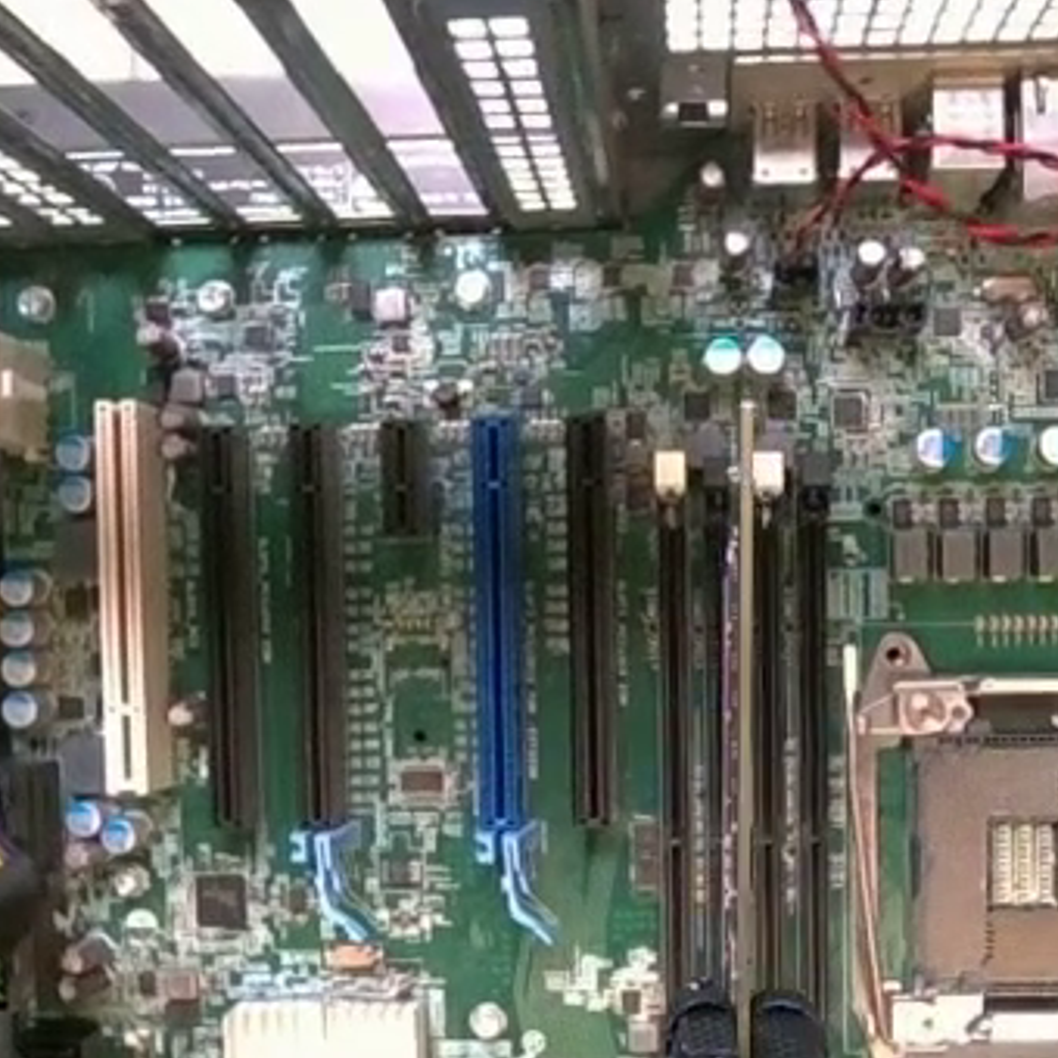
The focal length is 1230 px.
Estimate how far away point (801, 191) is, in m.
0.26
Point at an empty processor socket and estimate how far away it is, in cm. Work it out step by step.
Location: (1028, 854)
Opposite edges: (1028, 742), (1028, 994)
Size in the image = 994 - 742 = 252 px
Actual size: about 5.7 cm
Distance = focal length * actual size / size in the image = 1230 * 5.7 / 252 = 27.8 cm
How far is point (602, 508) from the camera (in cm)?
27.0
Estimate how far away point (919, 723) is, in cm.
26.8
